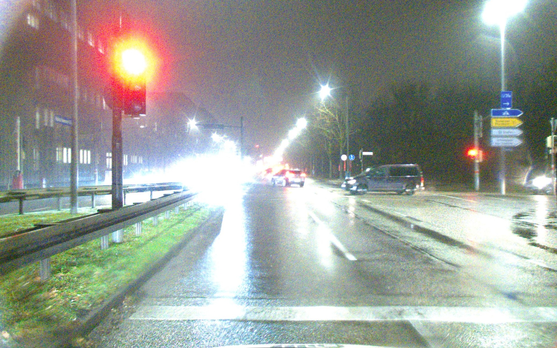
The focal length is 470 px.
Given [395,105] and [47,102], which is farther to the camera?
[395,105]

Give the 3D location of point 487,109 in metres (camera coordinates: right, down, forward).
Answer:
(11.42, -3.28, 26.15)

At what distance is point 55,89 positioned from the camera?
172 feet

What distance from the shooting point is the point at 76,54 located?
13012mm

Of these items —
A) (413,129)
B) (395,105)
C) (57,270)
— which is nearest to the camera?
(57,270)

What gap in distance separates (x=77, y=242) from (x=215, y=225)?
768 cm

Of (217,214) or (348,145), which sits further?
(348,145)

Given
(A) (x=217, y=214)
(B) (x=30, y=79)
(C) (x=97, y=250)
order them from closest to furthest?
(C) (x=97, y=250), (A) (x=217, y=214), (B) (x=30, y=79)

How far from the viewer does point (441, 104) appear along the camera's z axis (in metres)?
55.3

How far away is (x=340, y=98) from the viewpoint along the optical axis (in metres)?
56.2

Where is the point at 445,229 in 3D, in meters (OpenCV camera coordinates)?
(4.34, 1.48, 12.49)

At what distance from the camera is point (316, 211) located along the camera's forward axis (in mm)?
17153

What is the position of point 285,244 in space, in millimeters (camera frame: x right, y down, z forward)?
(60, 1474, 9874)

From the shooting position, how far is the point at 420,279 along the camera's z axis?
6.72m

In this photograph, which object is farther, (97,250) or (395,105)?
(395,105)

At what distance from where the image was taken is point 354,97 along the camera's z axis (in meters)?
56.6

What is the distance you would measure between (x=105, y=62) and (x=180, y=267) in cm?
389

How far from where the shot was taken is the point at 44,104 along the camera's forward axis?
49.5 m

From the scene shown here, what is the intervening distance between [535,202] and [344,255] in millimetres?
16269

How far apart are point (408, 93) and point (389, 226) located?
6029cm

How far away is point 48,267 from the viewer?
17.8ft

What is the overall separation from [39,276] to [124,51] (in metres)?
4.44

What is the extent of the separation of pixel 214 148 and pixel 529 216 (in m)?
30.1
